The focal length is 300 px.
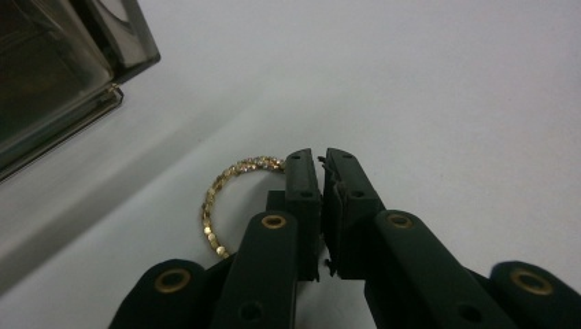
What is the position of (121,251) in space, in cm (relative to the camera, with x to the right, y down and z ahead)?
(-5.8, 3.0, 10.2)

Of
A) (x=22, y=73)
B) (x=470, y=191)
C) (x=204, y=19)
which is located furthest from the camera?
(x=204, y=19)

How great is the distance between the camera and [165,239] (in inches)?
4.10

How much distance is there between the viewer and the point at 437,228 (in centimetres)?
10.9

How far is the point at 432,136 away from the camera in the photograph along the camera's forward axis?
0.127 meters

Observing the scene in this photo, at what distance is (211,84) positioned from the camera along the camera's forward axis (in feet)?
0.453

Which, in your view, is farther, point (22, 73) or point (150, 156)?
point (150, 156)

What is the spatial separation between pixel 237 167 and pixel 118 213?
46mm

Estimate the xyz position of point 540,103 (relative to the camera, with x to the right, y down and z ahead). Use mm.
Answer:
(116, -29, 137)

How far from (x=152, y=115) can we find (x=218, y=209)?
54 mm

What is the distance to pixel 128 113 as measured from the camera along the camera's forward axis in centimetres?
12.9

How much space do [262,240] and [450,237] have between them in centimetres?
7.8

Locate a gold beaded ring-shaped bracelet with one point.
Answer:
[222,192]

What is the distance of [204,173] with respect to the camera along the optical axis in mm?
117

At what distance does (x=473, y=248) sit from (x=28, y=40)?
0.531ft

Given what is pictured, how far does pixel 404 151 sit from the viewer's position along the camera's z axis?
0.405 ft

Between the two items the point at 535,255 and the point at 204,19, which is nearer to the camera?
the point at 535,255

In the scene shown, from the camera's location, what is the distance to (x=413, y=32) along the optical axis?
15.8cm
